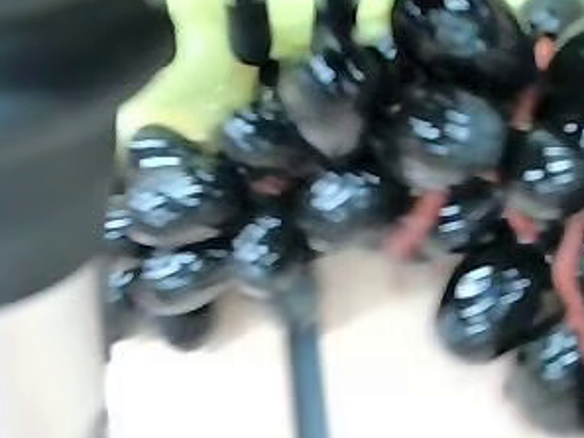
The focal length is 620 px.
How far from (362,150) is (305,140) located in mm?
13

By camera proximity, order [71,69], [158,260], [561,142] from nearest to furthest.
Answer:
[71,69], [561,142], [158,260]

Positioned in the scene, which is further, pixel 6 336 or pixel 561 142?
pixel 561 142

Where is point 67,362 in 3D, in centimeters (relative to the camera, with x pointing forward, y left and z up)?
(7.5, 2.7, -1.8)

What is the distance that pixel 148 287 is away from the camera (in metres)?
0.16

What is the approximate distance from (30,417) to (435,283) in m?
0.12

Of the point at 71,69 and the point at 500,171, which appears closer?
the point at 71,69

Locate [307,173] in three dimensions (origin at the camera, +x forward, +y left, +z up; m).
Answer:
(0.149, -0.004, 0.011)

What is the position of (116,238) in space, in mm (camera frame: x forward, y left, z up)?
(158, 45, -5)

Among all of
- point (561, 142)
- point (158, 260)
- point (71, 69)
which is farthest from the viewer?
point (158, 260)

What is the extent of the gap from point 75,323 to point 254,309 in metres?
0.10

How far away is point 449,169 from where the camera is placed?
5.07 inches

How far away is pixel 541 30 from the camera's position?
138 millimetres

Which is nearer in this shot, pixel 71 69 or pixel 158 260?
pixel 71 69

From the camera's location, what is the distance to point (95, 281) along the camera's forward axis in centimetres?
7.4

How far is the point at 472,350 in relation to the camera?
14.4 cm

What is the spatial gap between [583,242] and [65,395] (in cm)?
9.6

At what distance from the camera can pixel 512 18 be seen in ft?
0.42

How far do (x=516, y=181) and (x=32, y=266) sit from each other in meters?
0.10

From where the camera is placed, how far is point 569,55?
0.12 m

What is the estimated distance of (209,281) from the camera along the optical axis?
156mm

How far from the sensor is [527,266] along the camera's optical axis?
141 millimetres
